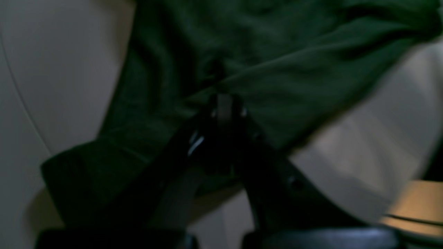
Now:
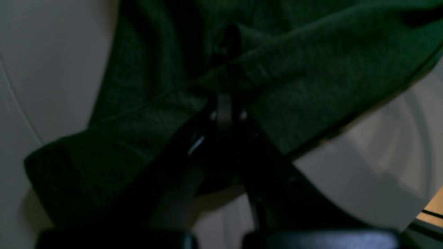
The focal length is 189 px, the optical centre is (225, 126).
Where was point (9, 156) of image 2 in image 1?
[20, 164]
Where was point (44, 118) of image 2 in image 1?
[58, 129]
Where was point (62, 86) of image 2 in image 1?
[78, 102]
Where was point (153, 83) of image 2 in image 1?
[159, 100]
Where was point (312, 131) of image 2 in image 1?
[287, 138]
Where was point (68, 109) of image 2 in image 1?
[81, 121]
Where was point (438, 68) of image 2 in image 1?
[376, 91]
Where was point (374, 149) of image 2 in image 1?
[337, 154]
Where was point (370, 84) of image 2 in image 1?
[328, 102]
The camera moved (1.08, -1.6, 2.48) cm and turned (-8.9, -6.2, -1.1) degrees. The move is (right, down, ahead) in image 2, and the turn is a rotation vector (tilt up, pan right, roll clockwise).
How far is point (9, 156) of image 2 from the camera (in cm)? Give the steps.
Match in image 1: (20, 164)
Lens distortion: too large to triangulate
Depth ≈ 11.1 cm
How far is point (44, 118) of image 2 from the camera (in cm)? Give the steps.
Match in image 1: (58, 129)
Lens distortion: small
Corrected for the turn = (58, 129) rotated by (8.9, 6.2, 1.1) degrees = (90, 98)
Disparity in x = 90 - 44 = 46 px
Pixels from centre = 90 - 225 = -135 px
Depth = (focal length · move right - pixels from centre · move ahead) / disparity = (189 · 1.08 - (-135) · 2.48) / 46 = (204.12 - (-334.8)) / 46 = 538.92 / 46 = 11.7 cm
